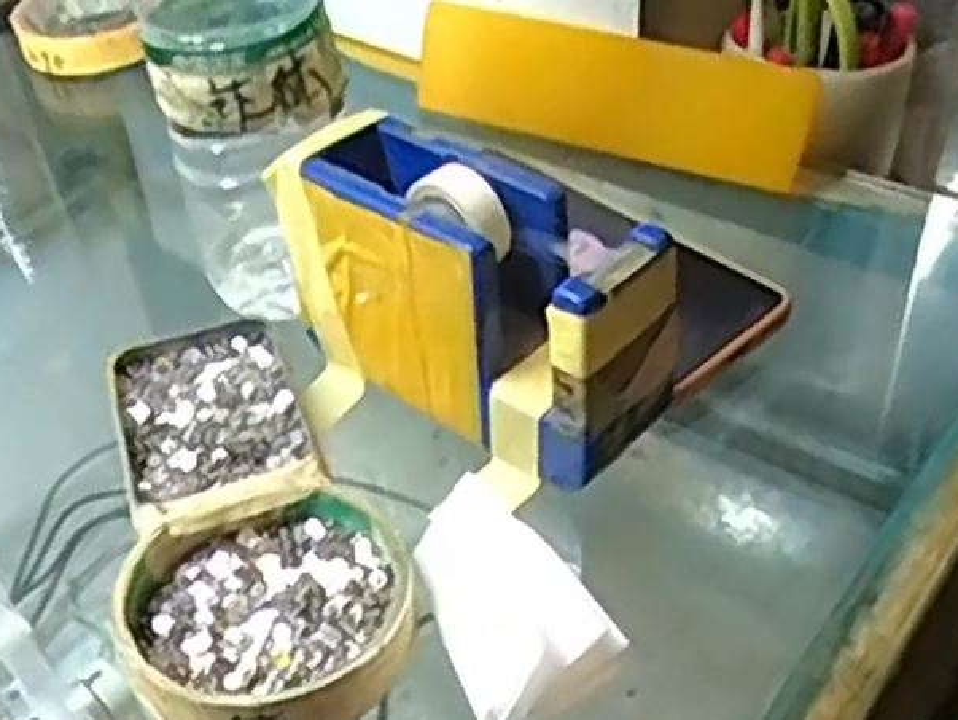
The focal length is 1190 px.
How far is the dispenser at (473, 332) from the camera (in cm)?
39.0
